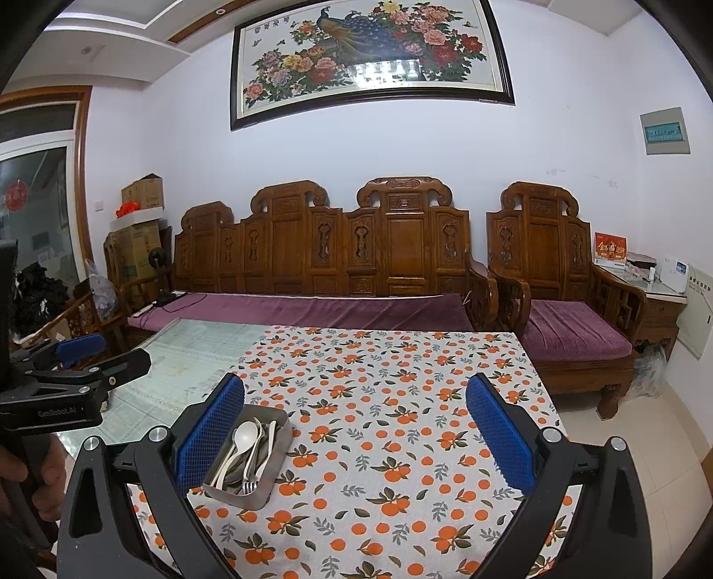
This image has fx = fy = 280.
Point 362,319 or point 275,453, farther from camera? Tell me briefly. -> Measured from the camera, the farther of point 362,319 and point 275,453 is point 362,319.
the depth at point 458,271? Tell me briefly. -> Looking through the camera, point 458,271 is about 1.39 metres away.
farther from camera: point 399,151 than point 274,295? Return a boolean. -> false
